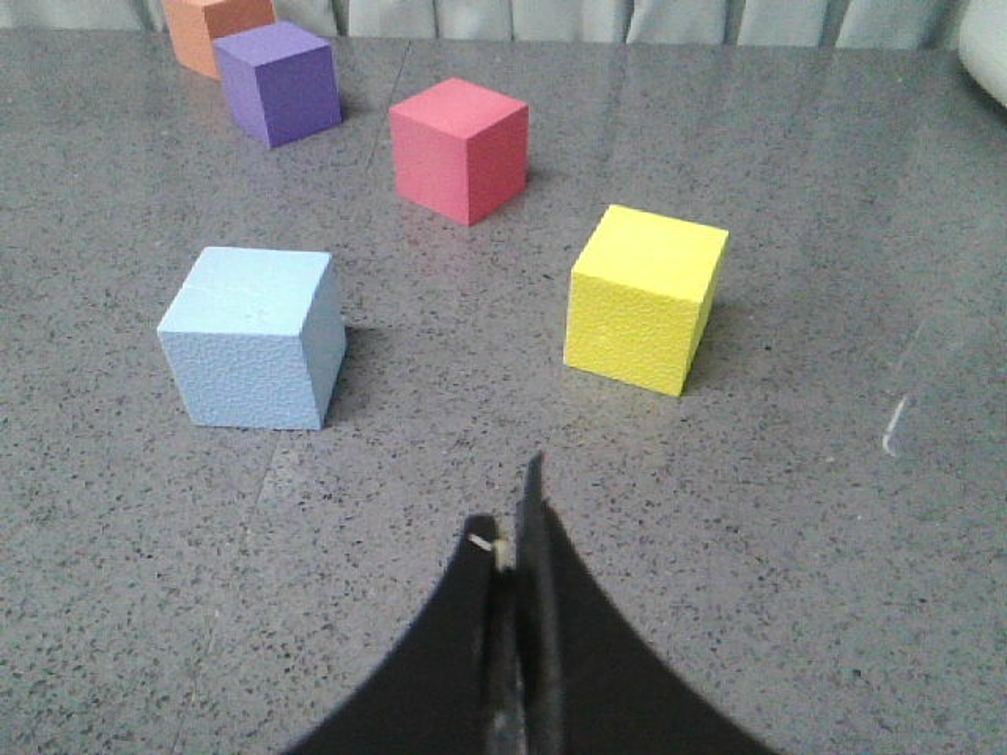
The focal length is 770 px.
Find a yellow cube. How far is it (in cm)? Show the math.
Location: (645, 271)
Edges: (618, 377), (660, 216)
Apparent span = sqrt((660 - 618)^2 + (377 - 216)^2) = 166 px
Actual span: about 8.1 cm
Depth = focal length * actual span / apparent span = 770 * 8.1 / 166 = 37.6 cm
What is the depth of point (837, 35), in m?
0.695
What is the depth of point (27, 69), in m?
0.650
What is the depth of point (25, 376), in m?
0.382
